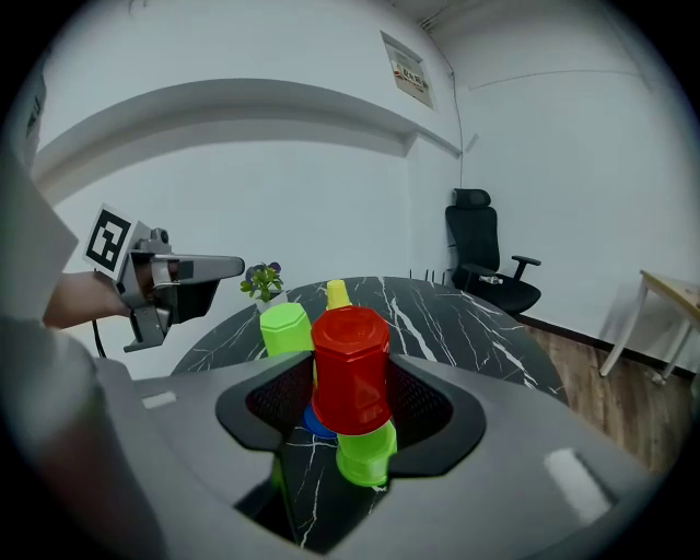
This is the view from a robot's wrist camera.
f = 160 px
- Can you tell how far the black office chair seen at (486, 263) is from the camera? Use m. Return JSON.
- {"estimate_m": 1.069}
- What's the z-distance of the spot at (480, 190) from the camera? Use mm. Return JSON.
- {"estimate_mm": 1036}
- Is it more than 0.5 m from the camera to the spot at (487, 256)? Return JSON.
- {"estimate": true}
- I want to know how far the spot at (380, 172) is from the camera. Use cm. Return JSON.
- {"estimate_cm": 81.1}
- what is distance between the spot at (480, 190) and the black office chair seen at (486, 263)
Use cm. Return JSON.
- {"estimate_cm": 58.2}
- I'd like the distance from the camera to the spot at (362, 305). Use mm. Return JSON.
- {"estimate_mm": 456}
